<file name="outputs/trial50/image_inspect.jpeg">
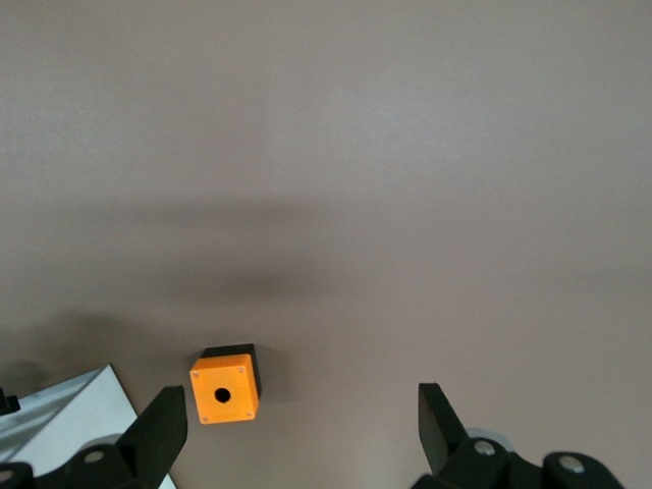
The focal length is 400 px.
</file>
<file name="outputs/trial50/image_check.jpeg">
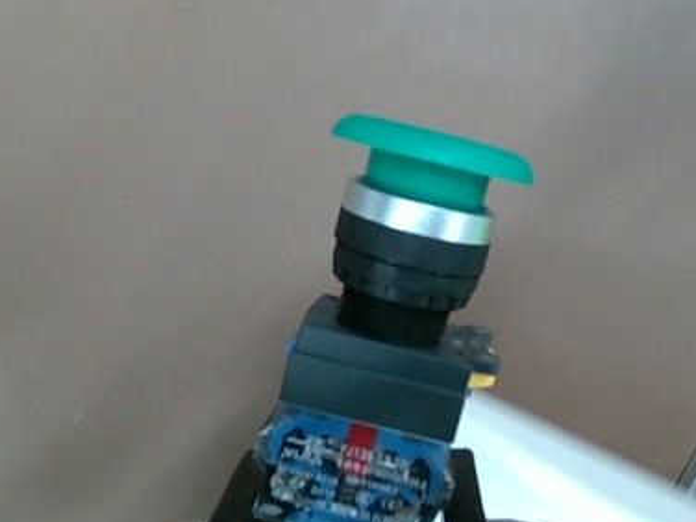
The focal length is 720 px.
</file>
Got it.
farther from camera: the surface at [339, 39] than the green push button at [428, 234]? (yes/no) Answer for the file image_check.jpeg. yes
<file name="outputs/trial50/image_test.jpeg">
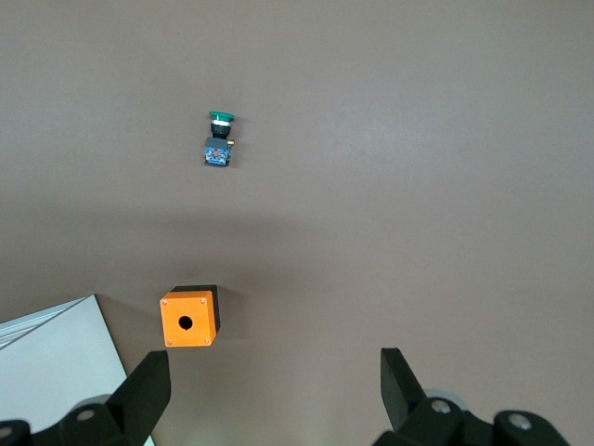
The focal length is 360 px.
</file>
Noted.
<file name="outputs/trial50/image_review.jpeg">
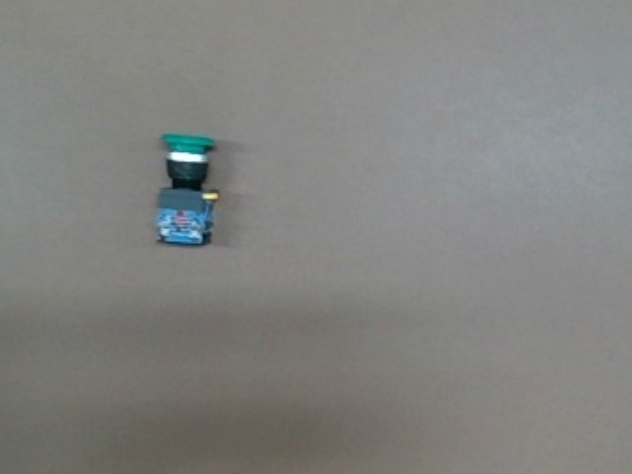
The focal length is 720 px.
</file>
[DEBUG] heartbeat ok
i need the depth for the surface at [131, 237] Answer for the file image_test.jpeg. 59.0cm
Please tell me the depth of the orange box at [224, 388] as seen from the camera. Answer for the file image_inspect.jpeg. 49.7cm
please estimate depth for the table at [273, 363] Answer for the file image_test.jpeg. 61.8cm
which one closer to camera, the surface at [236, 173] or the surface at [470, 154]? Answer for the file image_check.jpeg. the surface at [470, 154]
